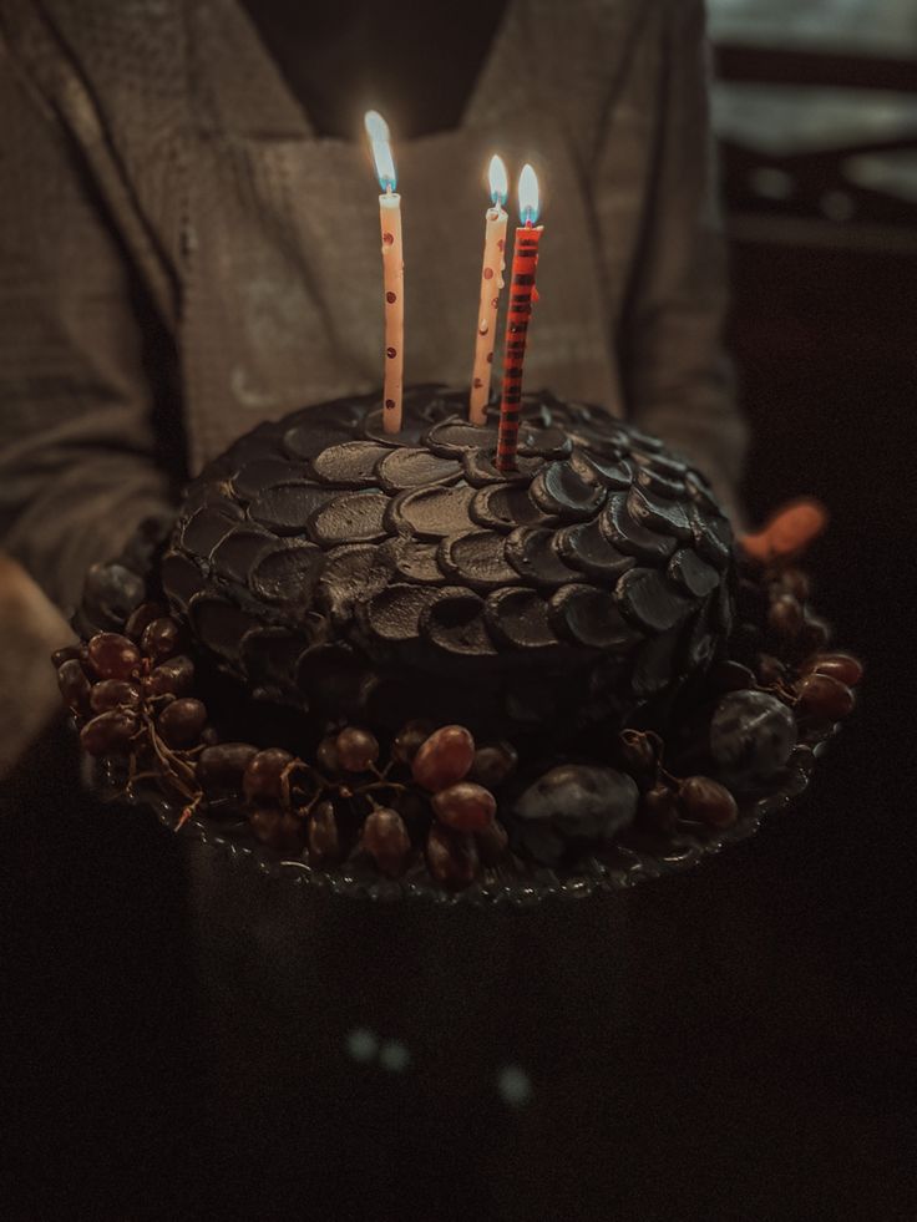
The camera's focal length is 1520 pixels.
true length of the red striped candle at 520,318: 4 inches
the bunch of grapes at 132,686 breadth: 2 inches
the lit candle at 389,268 longest dimension: 4 inches
measured depth of the glass cake stand: 20 inches
